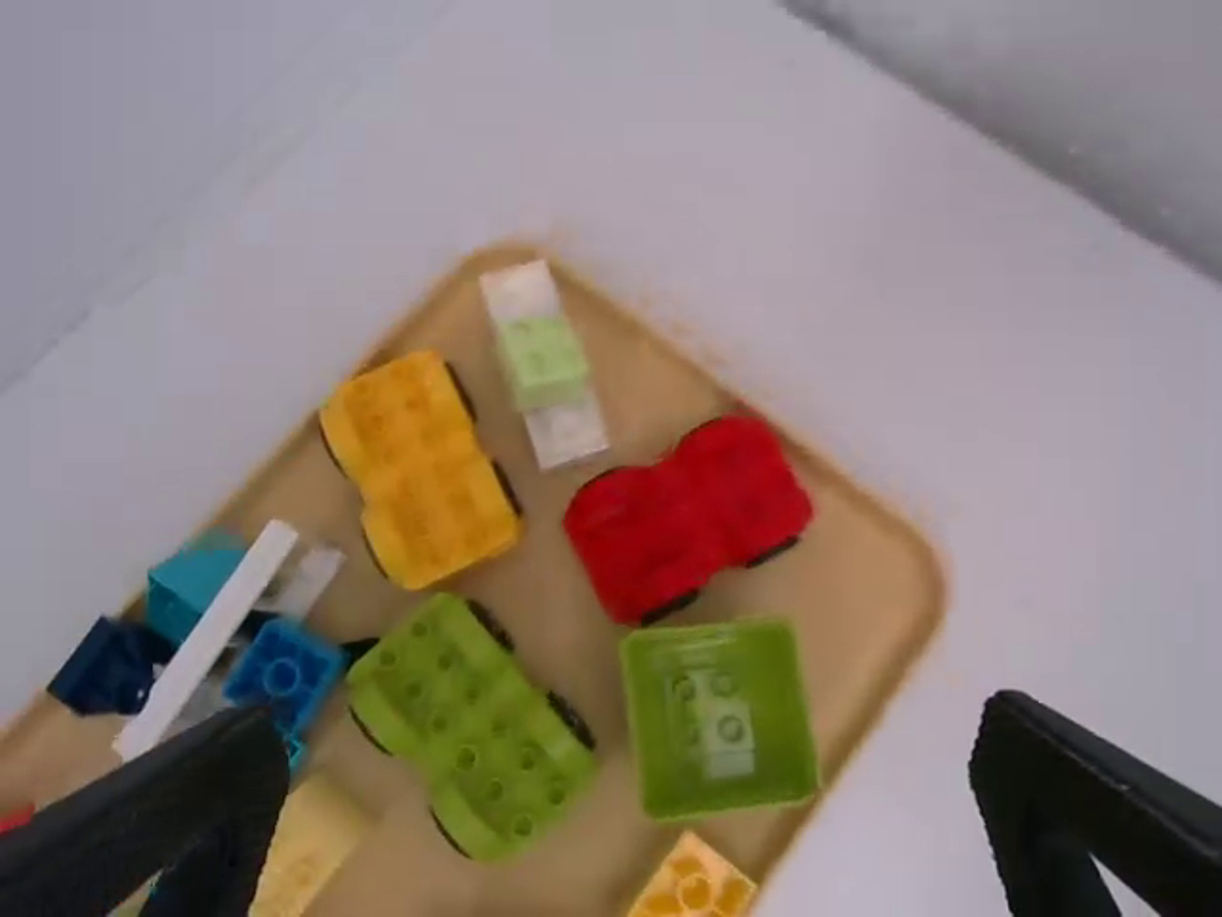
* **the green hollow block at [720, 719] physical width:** 2.6 in
